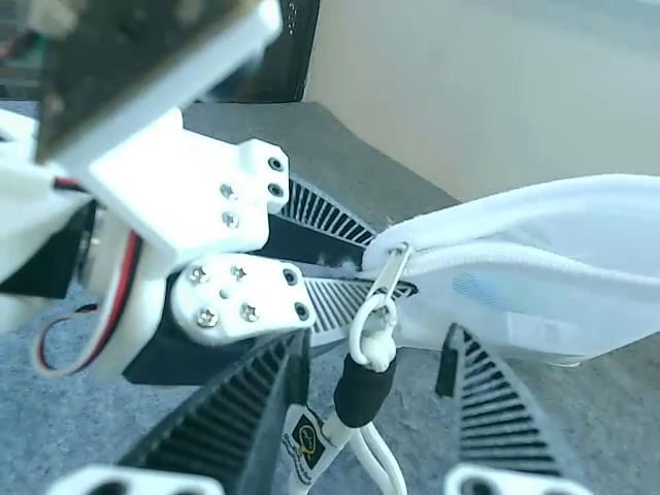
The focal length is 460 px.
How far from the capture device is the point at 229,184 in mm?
141

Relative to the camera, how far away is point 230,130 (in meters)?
0.60

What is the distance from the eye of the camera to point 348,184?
1.796 feet

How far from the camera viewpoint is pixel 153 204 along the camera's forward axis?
11.2cm

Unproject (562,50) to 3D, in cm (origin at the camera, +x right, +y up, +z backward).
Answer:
(21.3, 19.2, -45.2)

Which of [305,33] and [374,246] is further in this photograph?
[305,33]

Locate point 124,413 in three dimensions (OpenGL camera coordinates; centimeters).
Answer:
(-10.9, -8.3, -23.4)

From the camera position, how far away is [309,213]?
17.7 cm

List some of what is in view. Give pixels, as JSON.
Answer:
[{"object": "pull cord", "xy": [363, 387]}]

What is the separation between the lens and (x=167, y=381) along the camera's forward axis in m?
0.14

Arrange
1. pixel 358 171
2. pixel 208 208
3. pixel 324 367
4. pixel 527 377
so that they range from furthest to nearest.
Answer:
pixel 358 171 > pixel 527 377 > pixel 324 367 > pixel 208 208

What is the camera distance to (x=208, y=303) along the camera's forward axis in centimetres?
12.6

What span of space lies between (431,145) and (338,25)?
9.57 inches

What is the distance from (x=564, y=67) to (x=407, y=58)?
204 millimetres

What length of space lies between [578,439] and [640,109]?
29.4cm

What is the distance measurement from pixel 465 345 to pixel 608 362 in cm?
31.9

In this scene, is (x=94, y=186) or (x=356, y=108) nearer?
(x=94, y=186)

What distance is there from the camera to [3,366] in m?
0.24
